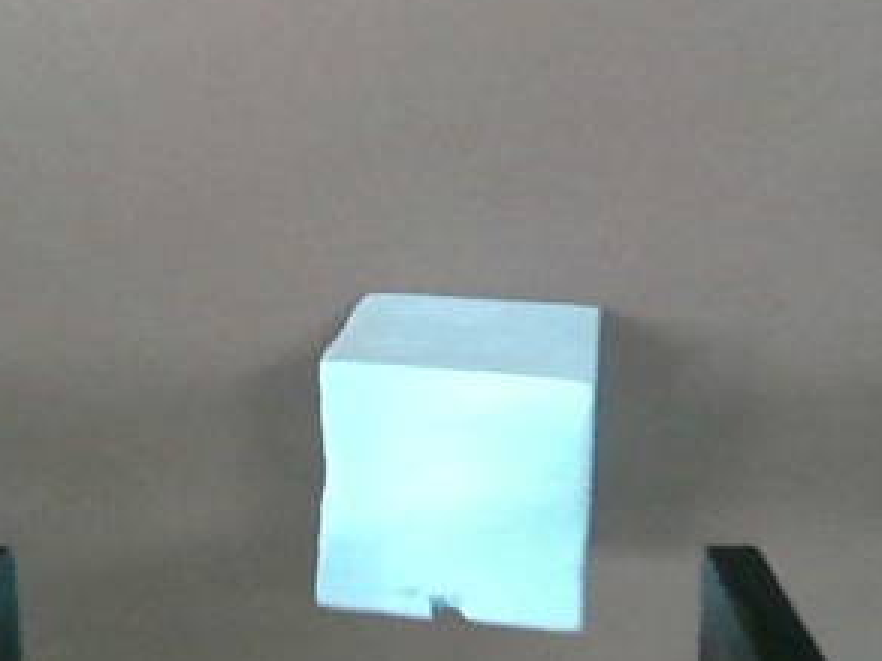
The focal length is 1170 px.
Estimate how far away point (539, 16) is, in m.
0.296
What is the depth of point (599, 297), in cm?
30.6
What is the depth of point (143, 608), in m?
0.335
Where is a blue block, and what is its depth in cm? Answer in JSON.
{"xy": [454, 396], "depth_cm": 25.2}
